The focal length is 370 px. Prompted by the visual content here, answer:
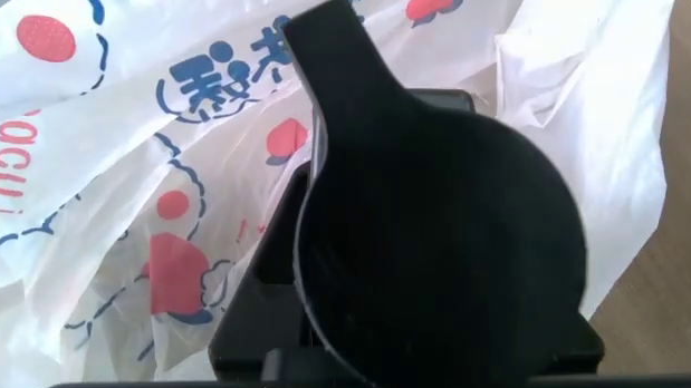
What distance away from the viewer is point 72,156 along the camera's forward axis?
158mm

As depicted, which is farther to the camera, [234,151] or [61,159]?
[234,151]

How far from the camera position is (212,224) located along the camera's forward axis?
206 millimetres

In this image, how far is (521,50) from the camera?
0.155m

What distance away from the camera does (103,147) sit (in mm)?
162

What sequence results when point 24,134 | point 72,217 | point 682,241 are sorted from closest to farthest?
1. point 24,134
2. point 72,217
3. point 682,241

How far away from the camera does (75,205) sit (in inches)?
6.90

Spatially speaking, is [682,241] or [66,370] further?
[682,241]

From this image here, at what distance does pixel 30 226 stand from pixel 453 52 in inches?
8.64

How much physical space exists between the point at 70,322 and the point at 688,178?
14.86 inches

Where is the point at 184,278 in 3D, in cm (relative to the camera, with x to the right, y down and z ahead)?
(-8.7, 4.6, 19.6)

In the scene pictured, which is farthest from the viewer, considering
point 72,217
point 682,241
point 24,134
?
point 682,241

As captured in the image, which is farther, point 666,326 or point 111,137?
point 666,326

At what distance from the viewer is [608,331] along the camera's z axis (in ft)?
0.651

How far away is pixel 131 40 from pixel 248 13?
0.045 m

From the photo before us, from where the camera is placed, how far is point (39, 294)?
0.175 m

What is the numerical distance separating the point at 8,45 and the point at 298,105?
13.2cm

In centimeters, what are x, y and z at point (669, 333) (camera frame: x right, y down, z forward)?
(18.0, 7.8, 20.2)

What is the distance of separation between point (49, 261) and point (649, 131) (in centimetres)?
27.8

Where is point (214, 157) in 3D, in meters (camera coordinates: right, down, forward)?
(-0.075, -0.021, 0.207)

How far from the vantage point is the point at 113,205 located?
0.607 feet

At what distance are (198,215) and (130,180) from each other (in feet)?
0.130

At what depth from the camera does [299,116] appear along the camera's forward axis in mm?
208
